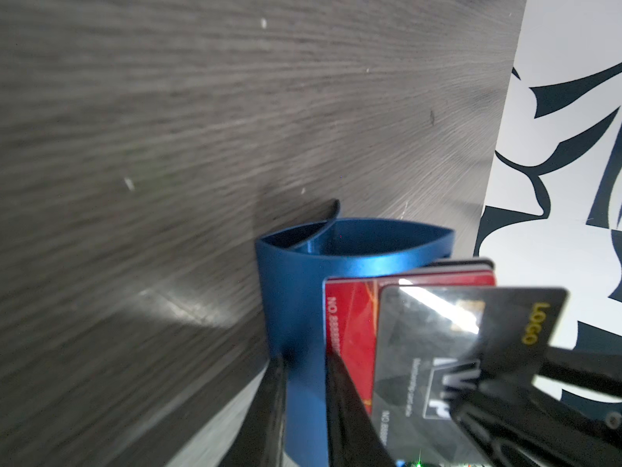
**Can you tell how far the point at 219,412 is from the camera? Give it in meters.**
0.085 meters

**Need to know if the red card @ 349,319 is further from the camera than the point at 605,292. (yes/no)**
no

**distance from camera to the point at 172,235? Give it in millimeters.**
59 millimeters

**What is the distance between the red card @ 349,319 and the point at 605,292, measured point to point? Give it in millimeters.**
608 millimeters

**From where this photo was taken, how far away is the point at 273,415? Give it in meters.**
0.074 meters

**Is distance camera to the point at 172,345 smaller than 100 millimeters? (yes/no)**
yes

